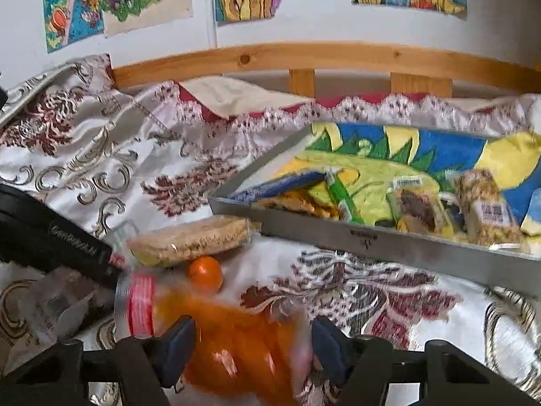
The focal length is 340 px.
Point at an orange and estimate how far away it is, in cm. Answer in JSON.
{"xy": [205, 273], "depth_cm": 26.9}
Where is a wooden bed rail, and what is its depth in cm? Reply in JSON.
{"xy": [338, 60], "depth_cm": 51.9}
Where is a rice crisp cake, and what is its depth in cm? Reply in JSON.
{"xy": [188, 239], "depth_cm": 27.5}
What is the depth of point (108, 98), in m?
0.524
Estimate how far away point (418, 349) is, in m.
0.165
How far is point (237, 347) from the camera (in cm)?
13.4
